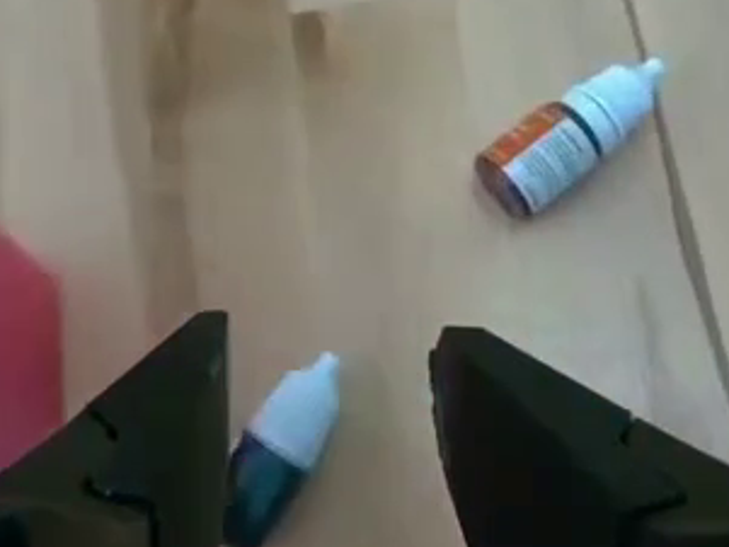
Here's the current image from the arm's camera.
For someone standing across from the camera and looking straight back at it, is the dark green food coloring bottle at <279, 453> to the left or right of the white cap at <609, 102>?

right

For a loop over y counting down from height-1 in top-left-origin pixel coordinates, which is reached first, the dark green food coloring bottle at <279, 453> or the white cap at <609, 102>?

the dark green food coloring bottle

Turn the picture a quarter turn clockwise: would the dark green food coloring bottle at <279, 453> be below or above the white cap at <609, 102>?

above

